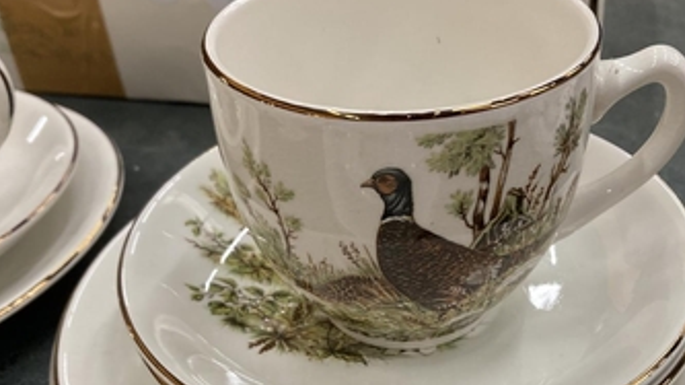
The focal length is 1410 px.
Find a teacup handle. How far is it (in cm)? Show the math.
Pixel: (659, 138)
Edges: (566, 235), (673, 48)
Size in pixels = sqrt((673 - 566)^2 + (235 - 48)^2) = 215 px
Real size ≈ 5.2 cm
Depth = focal length * real size / size in pixels = 1410 * 5.2 / 215 = 34.1 cm
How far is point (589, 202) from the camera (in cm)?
35.0
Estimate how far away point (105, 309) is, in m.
0.368
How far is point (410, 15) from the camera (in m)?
0.389
